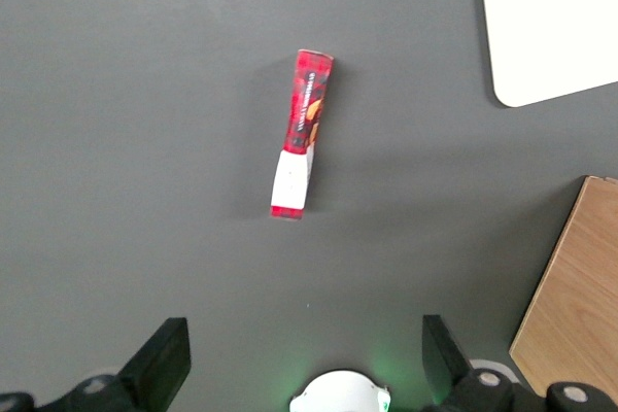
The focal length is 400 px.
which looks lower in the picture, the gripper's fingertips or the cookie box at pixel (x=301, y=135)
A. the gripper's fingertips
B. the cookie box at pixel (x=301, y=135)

A

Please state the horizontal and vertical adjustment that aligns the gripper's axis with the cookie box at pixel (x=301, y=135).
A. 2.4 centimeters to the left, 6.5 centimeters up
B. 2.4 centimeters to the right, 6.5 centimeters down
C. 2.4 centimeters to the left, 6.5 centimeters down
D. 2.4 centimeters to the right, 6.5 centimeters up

A

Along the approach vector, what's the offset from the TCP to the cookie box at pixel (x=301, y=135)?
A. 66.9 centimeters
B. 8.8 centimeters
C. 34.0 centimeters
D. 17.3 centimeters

C

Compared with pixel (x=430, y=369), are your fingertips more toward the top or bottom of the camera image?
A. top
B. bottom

A

